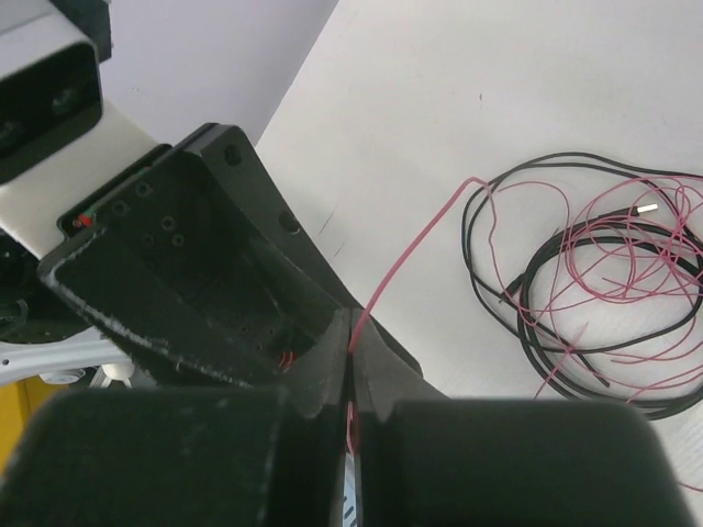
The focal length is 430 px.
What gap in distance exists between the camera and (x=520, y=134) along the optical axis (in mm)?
405

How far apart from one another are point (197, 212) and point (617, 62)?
383 mm

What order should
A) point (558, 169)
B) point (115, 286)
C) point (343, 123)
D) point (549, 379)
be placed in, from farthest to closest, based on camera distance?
point (343, 123), point (558, 169), point (549, 379), point (115, 286)

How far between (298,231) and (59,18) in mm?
96

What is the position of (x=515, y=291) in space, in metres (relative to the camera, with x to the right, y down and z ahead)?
(0.145, 0.020, 0.380)

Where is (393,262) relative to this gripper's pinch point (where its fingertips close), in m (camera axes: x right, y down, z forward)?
(0.046, -0.025, 0.317)

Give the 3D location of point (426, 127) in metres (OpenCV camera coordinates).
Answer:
(0.081, -0.156, 0.470)

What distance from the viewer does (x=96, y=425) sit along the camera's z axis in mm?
32

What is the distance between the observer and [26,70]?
11.0 cm

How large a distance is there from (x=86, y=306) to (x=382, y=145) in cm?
42.5

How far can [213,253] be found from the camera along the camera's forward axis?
16.8 centimetres

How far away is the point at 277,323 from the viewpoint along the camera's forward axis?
182 mm

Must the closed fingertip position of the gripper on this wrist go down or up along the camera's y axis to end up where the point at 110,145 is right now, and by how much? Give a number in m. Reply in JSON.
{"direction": "up", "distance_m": 0.062}

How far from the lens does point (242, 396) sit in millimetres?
34

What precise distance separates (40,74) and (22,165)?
3.5cm

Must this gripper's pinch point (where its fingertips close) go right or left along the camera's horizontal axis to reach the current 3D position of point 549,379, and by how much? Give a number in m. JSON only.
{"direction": "right", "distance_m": 0.162}

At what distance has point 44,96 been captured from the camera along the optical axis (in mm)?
121

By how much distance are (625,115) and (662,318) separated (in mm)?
169

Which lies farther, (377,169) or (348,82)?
(348,82)

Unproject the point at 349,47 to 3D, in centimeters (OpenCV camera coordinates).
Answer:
(-0.4, -29.5, 56.6)

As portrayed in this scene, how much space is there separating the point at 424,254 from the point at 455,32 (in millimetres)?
250

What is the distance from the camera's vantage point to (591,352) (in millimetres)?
332

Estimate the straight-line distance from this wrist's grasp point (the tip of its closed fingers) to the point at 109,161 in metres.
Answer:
0.103

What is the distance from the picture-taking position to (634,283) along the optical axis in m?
0.328

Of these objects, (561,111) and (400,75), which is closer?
(561,111)

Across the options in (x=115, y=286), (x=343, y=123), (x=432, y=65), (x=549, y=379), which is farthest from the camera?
(x=343, y=123)

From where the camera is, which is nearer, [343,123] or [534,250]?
[534,250]
